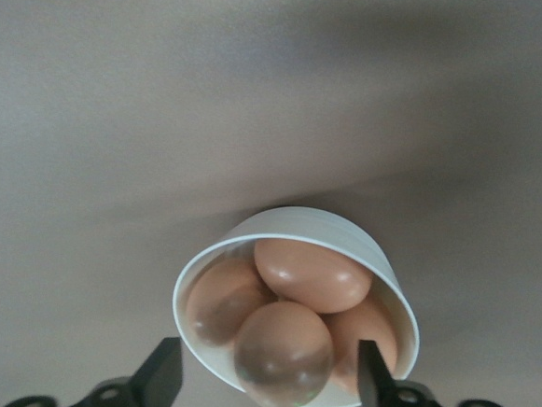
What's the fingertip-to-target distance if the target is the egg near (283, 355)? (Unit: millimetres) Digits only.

21

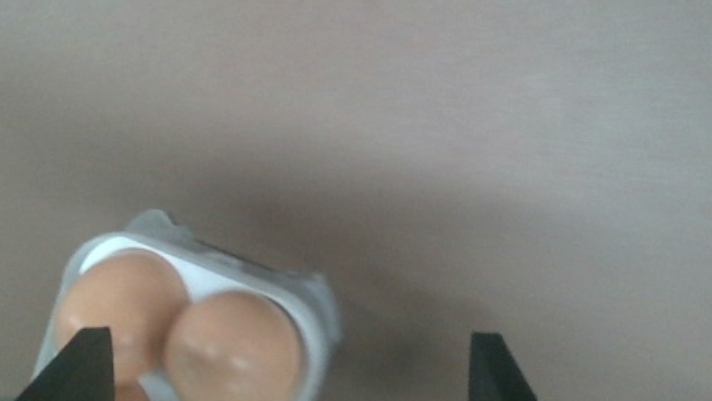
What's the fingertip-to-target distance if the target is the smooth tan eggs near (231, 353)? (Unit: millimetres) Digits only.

35

